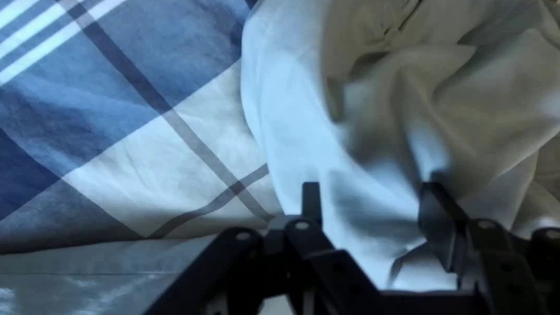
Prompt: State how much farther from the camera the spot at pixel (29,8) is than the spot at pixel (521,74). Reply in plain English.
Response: Estimated 1.4 inches.

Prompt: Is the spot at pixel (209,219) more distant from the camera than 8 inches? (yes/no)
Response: Yes

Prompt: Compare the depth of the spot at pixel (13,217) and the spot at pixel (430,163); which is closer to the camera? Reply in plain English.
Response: It's the spot at pixel (430,163).

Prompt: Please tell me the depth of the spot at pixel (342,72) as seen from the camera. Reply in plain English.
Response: Roughly 6.9 inches.

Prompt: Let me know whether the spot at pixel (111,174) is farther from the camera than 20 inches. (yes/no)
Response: No

